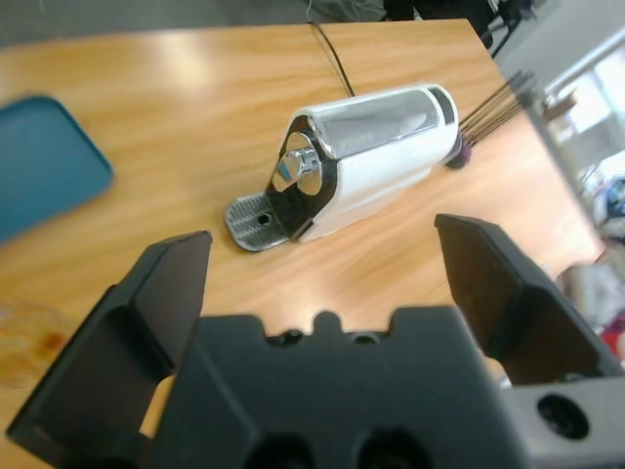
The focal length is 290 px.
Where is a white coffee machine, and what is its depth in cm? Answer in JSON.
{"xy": [350, 153], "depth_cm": 27.2}
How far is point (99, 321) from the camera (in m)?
0.07
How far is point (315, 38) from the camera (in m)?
0.60
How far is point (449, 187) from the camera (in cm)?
64.1
